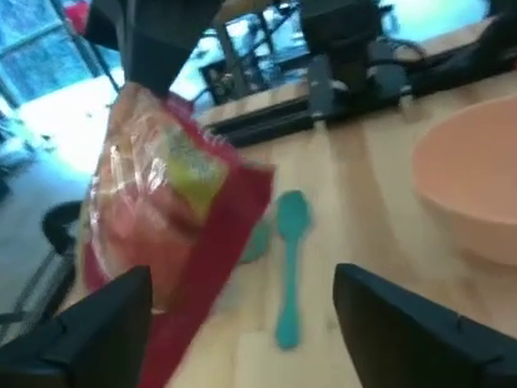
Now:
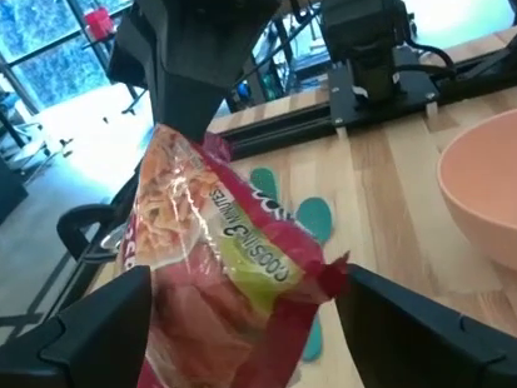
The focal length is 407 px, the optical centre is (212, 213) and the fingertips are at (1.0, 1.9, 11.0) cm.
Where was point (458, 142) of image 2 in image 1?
[430, 133]
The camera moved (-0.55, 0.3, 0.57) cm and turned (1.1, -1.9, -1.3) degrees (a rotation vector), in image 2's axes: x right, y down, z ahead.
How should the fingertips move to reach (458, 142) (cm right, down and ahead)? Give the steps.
In image 1: (430, 133)
Lens distortion: small, but the shift is too small to rely on once the turn is undone
Depth ≈ 30.0 cm
Right of the camera ≈ 18.3 cm
Down from the camera ≈ -5.3 cm
From the fingertips = (right, down, depth) - fingertips = (18.3, -5.3, 30.0) - (1.0, 1.9, 11.0) = (17.3, -7.2, 19.0) cm
Would the fingertips close on that exact spot? no
